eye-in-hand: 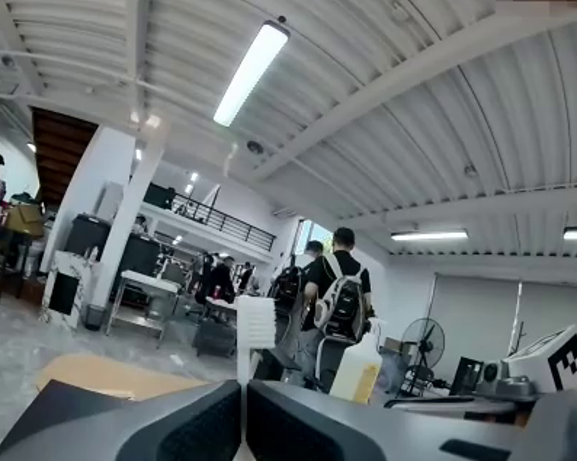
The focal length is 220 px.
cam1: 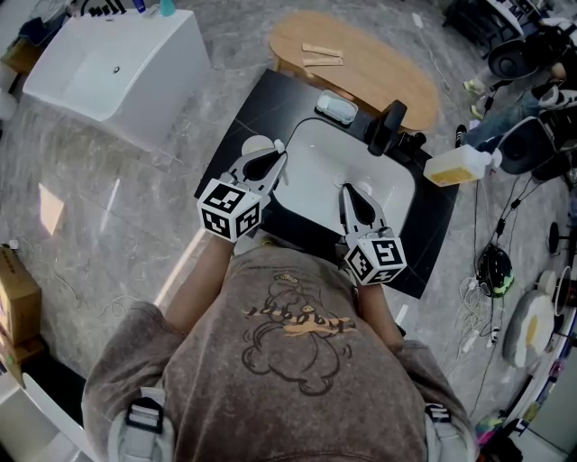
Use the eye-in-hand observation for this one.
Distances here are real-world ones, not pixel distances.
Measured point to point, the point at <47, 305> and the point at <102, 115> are 2.55m apart.
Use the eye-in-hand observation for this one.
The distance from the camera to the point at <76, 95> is 2.01m.
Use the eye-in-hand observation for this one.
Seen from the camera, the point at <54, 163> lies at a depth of 2.49m.
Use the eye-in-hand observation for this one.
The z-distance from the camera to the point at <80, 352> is 1.20m.
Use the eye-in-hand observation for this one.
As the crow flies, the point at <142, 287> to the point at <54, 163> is 2.98m.
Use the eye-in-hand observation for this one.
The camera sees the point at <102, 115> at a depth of 2.21m.
